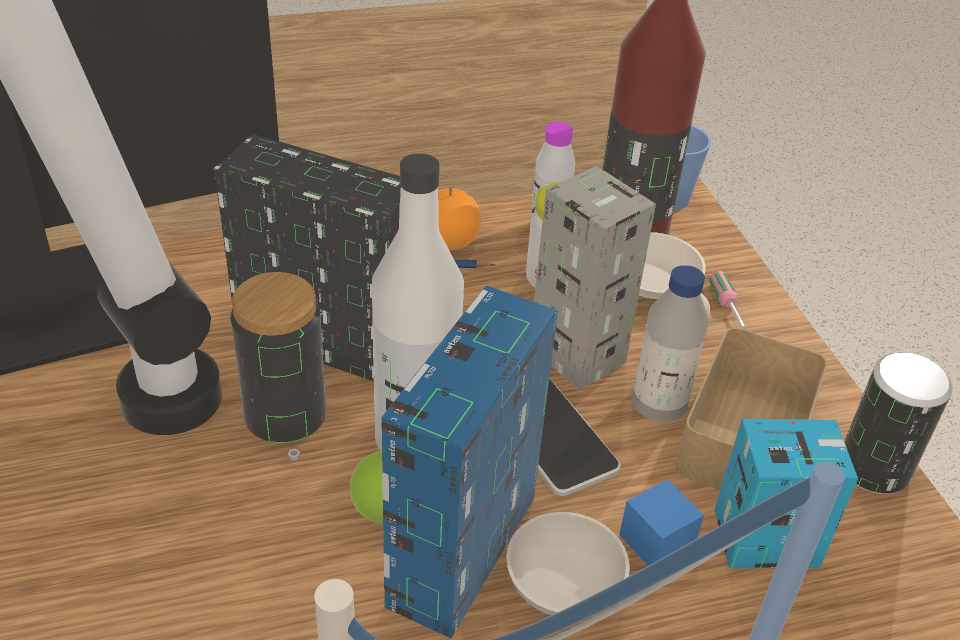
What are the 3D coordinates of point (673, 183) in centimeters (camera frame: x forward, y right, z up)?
(120.2, 21.4, 15.1)

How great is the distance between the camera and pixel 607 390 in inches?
42.36

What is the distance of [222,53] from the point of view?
1027 millimetres

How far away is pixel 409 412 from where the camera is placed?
0.733m

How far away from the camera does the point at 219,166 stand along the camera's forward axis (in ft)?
3.208

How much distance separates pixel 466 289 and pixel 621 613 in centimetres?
42.4

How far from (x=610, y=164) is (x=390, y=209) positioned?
1.145 feet

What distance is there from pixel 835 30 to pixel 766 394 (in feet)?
10.188

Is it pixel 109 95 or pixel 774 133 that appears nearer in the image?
pixel 109 95

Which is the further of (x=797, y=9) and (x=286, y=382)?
(x=797, y=9)

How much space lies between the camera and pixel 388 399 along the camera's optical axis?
94.4 cm

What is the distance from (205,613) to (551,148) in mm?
606

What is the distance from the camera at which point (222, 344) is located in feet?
3.604

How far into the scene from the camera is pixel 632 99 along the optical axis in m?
1.131

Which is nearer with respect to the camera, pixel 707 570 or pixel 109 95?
pixel 707 570

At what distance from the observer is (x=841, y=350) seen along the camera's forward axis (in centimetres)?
255.6

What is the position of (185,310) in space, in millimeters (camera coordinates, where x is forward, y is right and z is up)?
(930, -252, 8)
